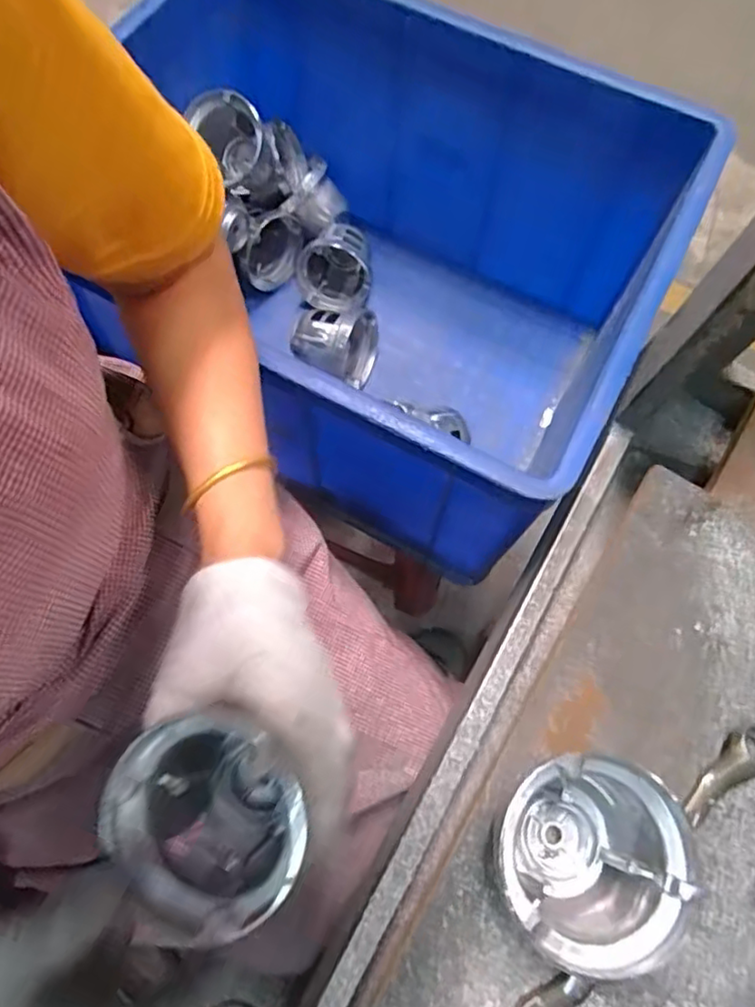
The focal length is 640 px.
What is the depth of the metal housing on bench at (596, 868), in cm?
33.3
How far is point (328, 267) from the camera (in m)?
0.74
